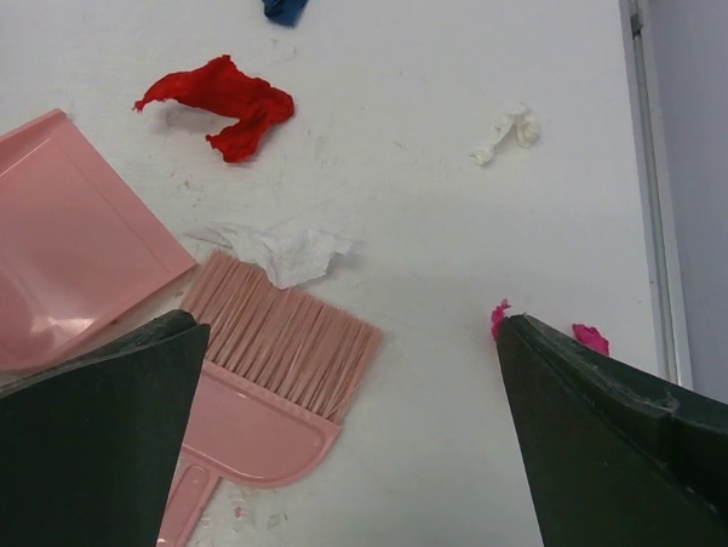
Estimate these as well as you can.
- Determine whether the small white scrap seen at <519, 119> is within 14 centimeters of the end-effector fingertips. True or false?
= False
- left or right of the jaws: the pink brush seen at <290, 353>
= left
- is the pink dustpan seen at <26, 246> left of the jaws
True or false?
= True
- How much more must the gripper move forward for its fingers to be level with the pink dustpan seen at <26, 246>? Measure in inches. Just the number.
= 5.2
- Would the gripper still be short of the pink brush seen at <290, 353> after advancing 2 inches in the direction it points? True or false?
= True
